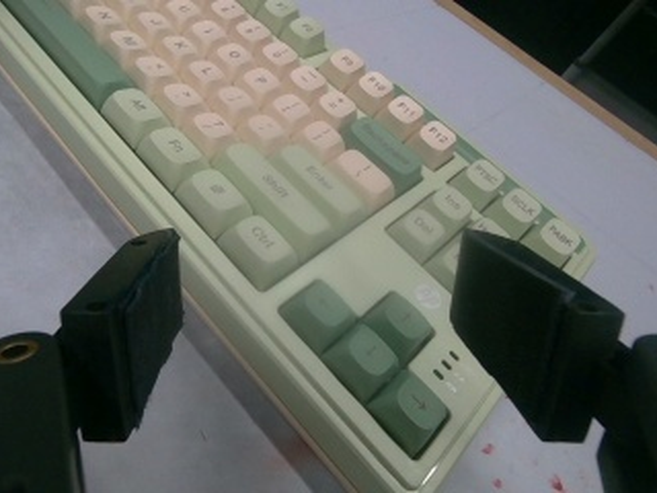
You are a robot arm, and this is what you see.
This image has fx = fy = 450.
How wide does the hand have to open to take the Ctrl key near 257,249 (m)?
0.023m
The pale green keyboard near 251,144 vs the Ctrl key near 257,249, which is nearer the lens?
The Ctrl key
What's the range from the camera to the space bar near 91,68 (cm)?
16.8cm
